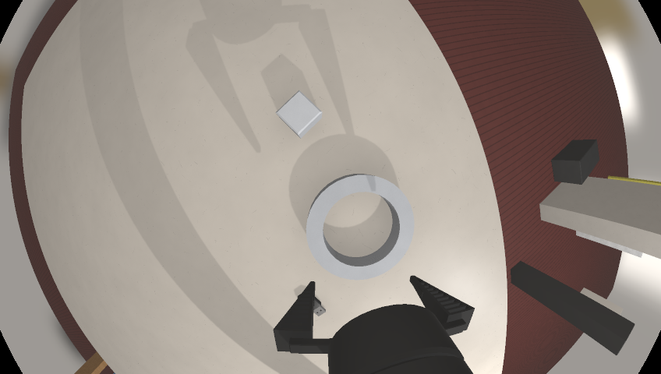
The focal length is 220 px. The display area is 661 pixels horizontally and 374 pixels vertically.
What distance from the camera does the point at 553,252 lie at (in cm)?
112.3

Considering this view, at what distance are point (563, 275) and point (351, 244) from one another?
2509 millimetres

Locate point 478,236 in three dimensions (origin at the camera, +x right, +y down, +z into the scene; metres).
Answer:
(0.195, 0.065, 0.245)

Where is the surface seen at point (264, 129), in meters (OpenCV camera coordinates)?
(-0.068, -0.059, 0.219)

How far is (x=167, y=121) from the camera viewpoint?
0.211m

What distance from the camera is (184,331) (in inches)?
9.48

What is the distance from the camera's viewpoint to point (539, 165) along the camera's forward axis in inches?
40.61

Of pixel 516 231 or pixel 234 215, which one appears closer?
pixel 234 215

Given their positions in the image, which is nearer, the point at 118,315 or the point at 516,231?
the point at 118,315

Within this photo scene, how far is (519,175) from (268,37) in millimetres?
1479

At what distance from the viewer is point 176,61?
0.203 meters

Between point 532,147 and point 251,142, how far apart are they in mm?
1615

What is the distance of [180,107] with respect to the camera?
0.210 metres

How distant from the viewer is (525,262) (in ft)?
3.617

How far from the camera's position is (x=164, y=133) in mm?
212

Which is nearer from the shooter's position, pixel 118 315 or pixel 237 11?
pixel 237 11

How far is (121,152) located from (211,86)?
16.5cm
